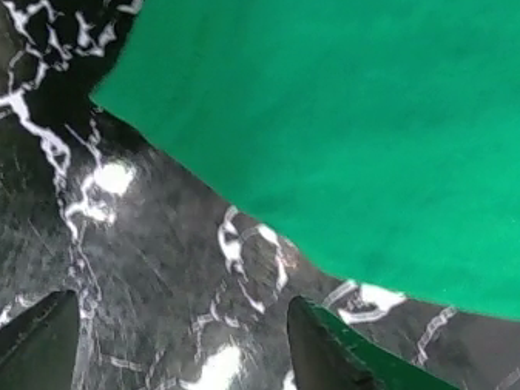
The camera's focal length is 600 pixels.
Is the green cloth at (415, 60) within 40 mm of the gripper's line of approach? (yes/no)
No
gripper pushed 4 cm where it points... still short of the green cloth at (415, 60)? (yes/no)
Yes
